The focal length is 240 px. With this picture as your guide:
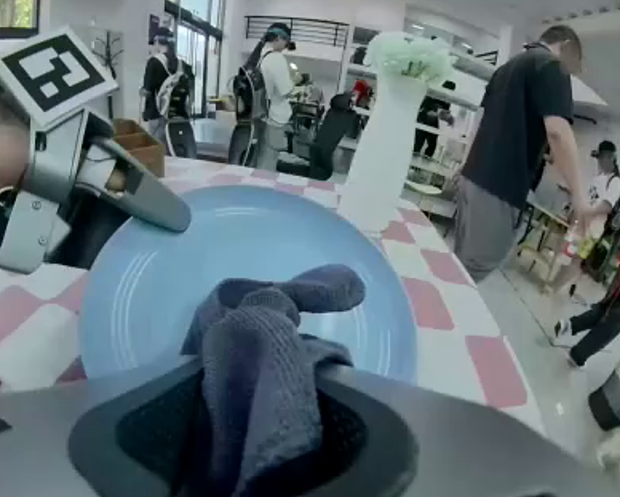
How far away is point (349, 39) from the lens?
195.4 centimetres

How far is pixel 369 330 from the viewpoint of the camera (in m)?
0.20

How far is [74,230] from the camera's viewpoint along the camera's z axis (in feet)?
0.42

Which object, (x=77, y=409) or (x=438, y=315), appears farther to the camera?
(x=438, y=315)

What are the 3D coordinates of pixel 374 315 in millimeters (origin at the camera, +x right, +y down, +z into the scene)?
(57, 58, 212)

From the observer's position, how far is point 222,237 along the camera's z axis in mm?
220

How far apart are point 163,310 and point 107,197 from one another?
0.323ft

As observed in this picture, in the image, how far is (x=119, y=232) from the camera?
14.6 cm

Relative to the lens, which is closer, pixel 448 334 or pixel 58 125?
pixel 58 125

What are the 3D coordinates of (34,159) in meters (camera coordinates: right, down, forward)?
(-0.140, -0.048, 0.070)

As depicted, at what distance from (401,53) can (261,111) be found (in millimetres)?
1668

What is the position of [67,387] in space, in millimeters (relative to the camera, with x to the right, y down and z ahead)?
(-73, 47, 46)

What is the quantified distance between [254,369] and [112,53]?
12.232ft

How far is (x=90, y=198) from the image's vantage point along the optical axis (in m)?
0.13

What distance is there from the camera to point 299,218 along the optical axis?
252 millimetres

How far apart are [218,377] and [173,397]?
0.02 metres

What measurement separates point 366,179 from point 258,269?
23.9 centimetres

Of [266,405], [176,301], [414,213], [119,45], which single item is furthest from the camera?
[119,45]

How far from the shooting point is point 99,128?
4.17 inches

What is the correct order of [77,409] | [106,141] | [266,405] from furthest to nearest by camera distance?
[106,141]
[266,405]
[77,409]

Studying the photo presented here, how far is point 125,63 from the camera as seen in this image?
6.582ft

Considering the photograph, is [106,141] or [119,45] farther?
[119,45]

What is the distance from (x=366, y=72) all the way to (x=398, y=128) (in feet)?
7.94
